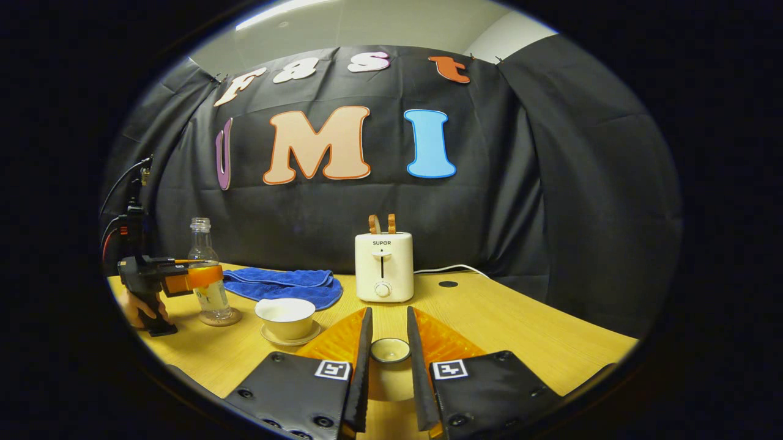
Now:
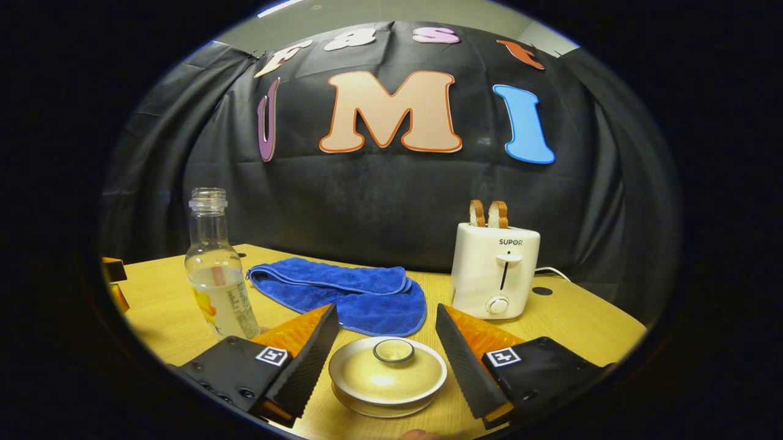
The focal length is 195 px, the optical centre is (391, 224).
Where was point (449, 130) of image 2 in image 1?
[360, 159]
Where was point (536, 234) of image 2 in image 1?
[407, 236]
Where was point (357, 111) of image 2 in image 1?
[290, 148]
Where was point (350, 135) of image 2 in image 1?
[285, 170]
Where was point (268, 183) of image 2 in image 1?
[226, 208]
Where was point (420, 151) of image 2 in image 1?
[337, 179]
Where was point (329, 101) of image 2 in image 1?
[270, 139]
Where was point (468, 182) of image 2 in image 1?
[377, 200]
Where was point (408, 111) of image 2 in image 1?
[329, 146]
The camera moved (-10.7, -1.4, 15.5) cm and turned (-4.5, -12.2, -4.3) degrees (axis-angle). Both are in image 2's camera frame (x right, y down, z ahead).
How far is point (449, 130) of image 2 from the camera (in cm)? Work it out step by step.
Same point in image 1: (360, 159)
Lens distortion: too large to triangulate
Depth ≈ 44.5 cm
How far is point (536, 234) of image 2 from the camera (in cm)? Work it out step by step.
Same point in image 1: (407, 236)
Lens distortion: too large to triangulate
Depth ≈ 24.2 cm
